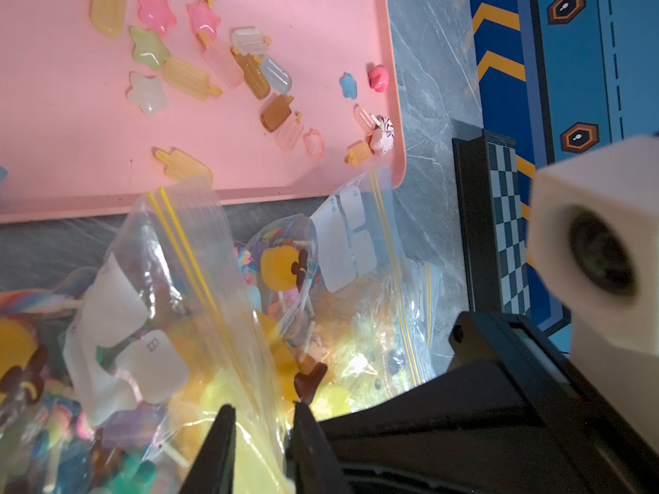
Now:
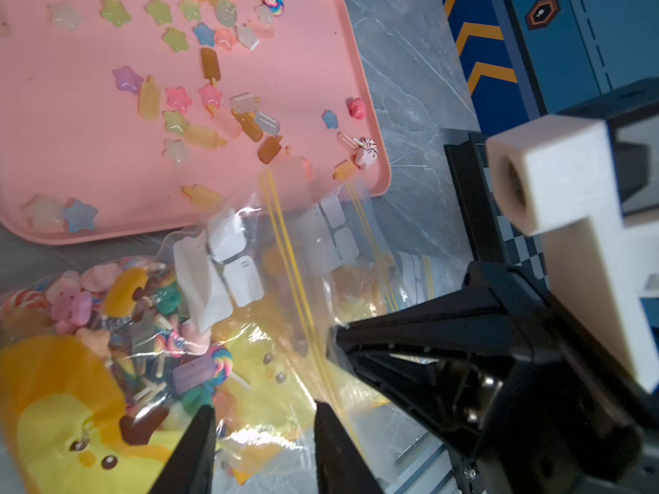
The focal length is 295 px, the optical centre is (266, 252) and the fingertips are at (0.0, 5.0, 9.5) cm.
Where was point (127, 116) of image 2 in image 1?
[71, 21]
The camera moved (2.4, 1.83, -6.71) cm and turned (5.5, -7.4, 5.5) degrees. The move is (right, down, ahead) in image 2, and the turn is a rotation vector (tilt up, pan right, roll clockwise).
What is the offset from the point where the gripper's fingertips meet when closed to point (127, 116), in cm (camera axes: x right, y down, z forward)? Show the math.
Same point in image 1: (71, 21)
Lens distortion: small
Without the rotation = (71, 21) rotated by (-5.5, 7.4, -5.5) degrees = (115, 93)
Parallax in y = 93 - 116 = -23 px
Pixels from centre = 93 - 252 = -159 px
Depth = (focal length · move down - pixels from centre · move ahead) / parallax = (295 · 1.83 - (-159) · (-6.71)) / (-23) = (539.85 - 1066.89) / (-23) = -527.04 / (-23) = 22.9 cm
Right of the camera ≈ -10.9 cm
Down from the camera ≈ -10.0 cm
Offset = (right, down, depth) - fingertips = (-10.9, -10.0, 22.9) - (0.0, 5.0, 9.5) = (-10.9, -15.0, 13.4) cm
Would the fingertips close on that exact spot? no
